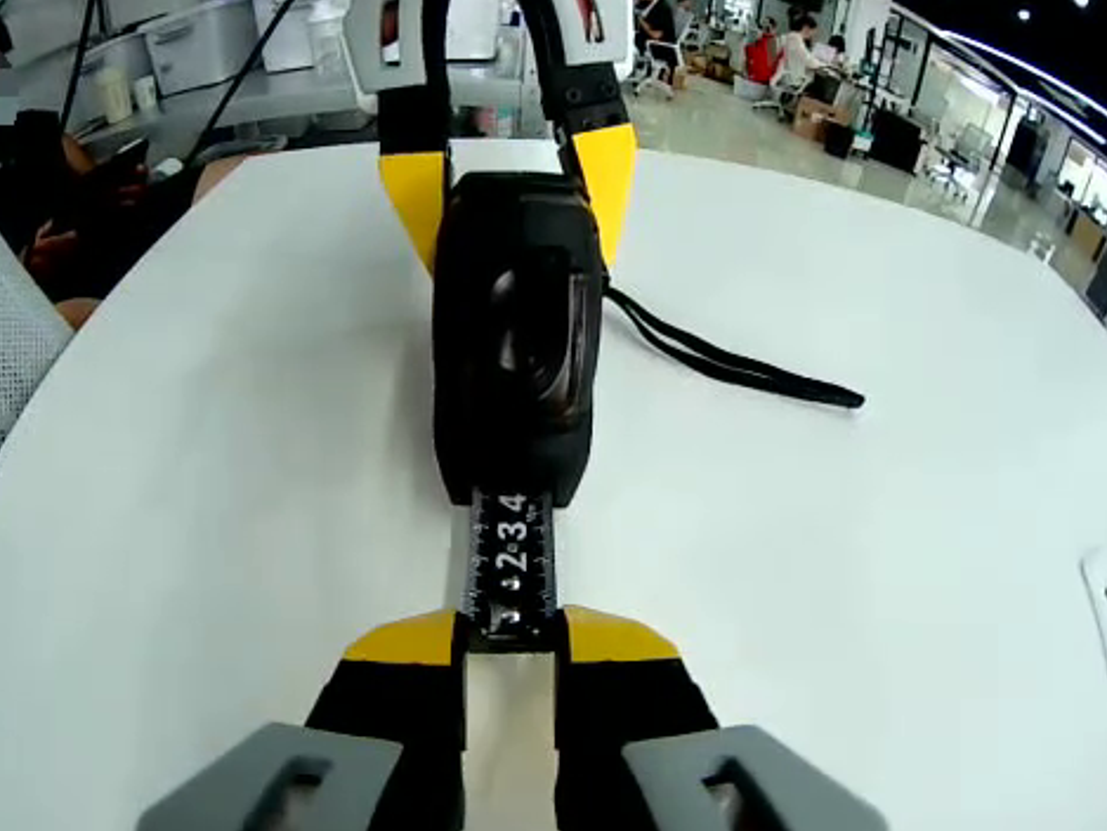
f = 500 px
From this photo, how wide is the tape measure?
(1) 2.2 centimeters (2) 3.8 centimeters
(1) 2.2 centimeters
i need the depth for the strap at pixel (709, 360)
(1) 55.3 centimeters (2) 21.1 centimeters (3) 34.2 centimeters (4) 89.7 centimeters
(2) 21.1 centimeters
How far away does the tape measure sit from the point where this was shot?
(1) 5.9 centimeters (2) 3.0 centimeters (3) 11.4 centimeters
(3) 11.4 centimeters
